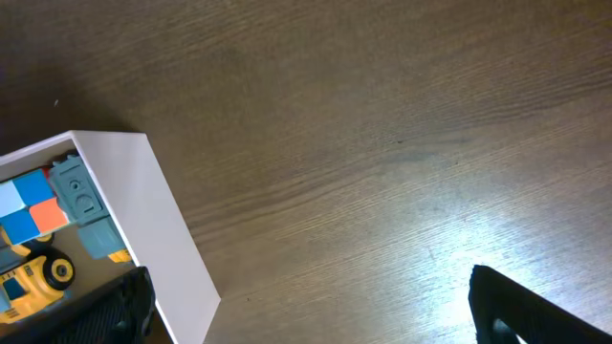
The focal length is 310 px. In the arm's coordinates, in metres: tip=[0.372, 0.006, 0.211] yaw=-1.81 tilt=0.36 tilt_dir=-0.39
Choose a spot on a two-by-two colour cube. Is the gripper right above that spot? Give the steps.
Two-by-two colour cube: pixel (32, 216)
Going straight down, the gripper lands at: (292, 188)
Gap right in the picture ≈ -0.213 m
Gap up in the picture ≈ -0.016 m
Picture right, in the arm's axes = (cos(yaw), sin(yaw)) = (cos(-1.81), sin(-1.81)) = (-0.237, -0.972)
Picture up, in the arm's axes = (-sin(yaw), cos(yaw)) = (0.972, -0.237)
Move = gap right × picture right + gap up × picture up = -0.213 × (-0.237, -0.972) + (-0.016) × (0.972, -0.237) = (0.035, 0.211) m
Target = tip + move = (0.372, 0.006) + (0.035, 0.211) = (0.407, 0.217) m
Length of the move = √(0.035² + 0.211²) = 0.214 m
Lined up (within 0.02 m)? 0.214 ≥ 0.02, so no
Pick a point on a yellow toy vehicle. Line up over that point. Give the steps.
Yellow toy vehicle: pixel (36, 282)
Going straight down, the gripper lands at: (292, 188)
Gap right in the picture ≈ -0.227 m
Gap up in the picture ≈ -0.079 m
Picture right, in the arm's axes = (cos(yaw), sin(yaw)) = (cos(-1.81), sin(-1.81)) = (-0.237, -0.972)
Picture up, in the arm's axes = (-sin(yaw), cos(yaw)) = (0.972, -0.237)
Move = gap right × picture right + gap up × picture up = -0.227 × (-0.237, -0.972) + (-0.079) × (0.972, -0.237) = (-0.023, 0.239) m
Target = tip + move = (0.372, 0.006) + (-0.023, 0.239) = (0.349, 0.245) m
Length of the move = √((-0.023)² + 0.239²) = 0.240 m
Lined up before the move (within 0.02 m)? 0.240 ≥ 0.02, so no
